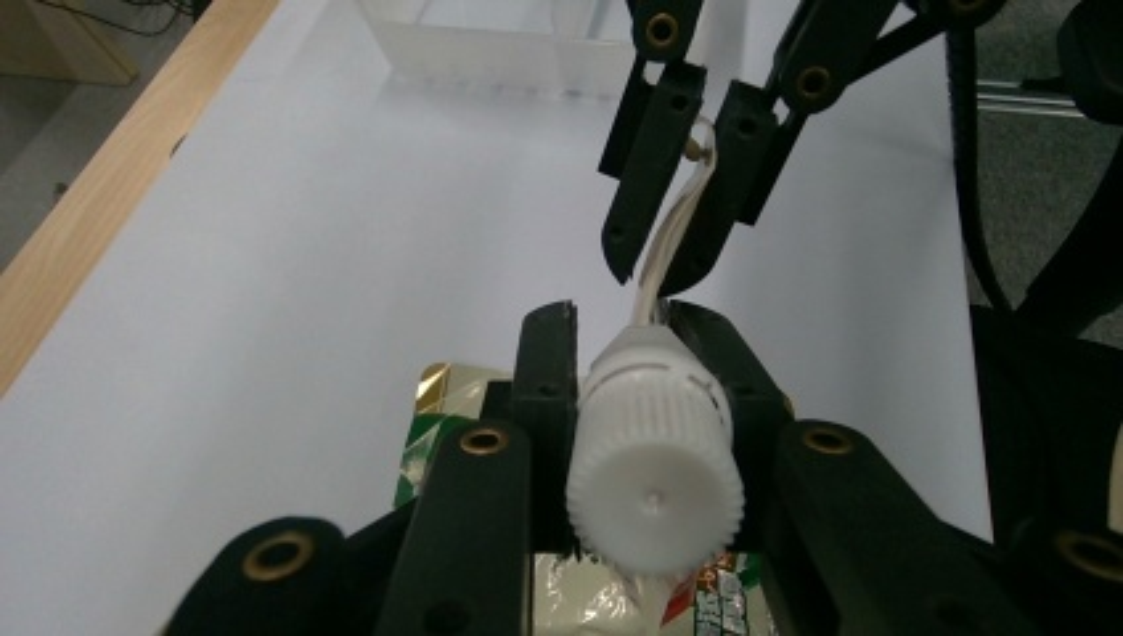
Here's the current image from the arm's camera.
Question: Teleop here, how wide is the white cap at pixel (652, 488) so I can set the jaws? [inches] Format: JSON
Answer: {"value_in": 0.8}

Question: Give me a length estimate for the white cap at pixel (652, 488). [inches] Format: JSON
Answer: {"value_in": 1.5}

